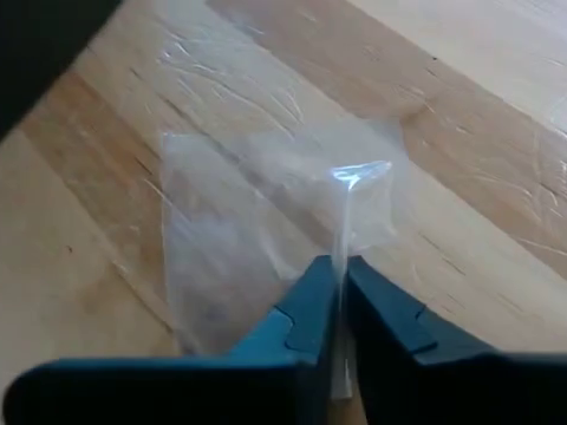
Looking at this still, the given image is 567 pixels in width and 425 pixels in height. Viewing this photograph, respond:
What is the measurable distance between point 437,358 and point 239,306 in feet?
0.174

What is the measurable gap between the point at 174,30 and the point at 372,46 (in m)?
0.068

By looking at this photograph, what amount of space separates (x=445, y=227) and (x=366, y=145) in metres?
0.033

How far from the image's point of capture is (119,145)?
0.113m

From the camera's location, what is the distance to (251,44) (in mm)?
129

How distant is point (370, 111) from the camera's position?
0.117 metres

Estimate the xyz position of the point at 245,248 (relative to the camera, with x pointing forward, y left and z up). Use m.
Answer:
(0.102, 0.010, -0.010)

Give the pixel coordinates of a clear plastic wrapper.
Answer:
[269, 213]

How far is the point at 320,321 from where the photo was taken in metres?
0.068

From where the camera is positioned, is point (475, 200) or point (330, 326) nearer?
point (330, 326)

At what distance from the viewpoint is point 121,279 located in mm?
98

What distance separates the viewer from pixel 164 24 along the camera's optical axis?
0.132 meters

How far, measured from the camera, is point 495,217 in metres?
0.102

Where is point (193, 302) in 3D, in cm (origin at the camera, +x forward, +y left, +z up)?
(9.6, 2.2, -2.2)

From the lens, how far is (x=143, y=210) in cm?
10.5

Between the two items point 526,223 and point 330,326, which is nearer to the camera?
point 330,326

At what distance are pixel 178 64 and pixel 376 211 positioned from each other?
0.079m
